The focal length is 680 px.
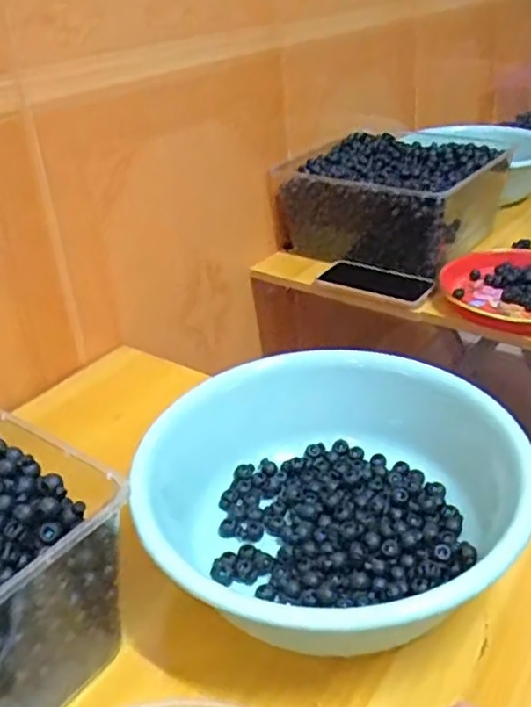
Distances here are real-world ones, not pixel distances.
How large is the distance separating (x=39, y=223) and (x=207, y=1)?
0.327m

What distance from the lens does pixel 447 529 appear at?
1.829 ft

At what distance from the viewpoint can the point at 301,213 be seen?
1.020 metres

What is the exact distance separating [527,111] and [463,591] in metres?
1.386

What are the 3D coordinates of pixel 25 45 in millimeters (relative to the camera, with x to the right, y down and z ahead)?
(-240, -309, 673)

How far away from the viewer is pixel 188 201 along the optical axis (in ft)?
2.999

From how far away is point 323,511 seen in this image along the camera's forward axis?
22.95 inches

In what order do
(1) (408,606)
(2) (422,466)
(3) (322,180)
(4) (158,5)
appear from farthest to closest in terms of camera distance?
(3) (322,180) > (4) (158,5) > (2) (422,466) > (1) (408,606)

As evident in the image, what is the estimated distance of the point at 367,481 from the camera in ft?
2.018

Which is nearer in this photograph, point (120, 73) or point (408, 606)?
point (408, 606)

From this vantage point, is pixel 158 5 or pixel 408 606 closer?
pixel 408 606

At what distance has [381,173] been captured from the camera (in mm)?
974

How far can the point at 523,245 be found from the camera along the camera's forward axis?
1.030m

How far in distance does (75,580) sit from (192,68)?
24.50 inches

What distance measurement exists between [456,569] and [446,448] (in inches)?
4.77

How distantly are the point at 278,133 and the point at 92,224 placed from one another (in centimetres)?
30.5

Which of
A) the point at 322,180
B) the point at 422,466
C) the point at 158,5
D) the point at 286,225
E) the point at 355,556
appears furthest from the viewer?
the point at 286,225

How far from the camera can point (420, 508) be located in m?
0.580

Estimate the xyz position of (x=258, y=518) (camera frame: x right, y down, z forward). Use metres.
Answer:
(-0.005, 0.142, 0.596)

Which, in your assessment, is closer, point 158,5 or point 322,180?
point 158,5

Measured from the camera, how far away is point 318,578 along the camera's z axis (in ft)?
1.735

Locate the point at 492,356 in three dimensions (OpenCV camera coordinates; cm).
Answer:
(38.3, 0.4, 113.8)

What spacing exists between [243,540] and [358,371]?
0.609 feet
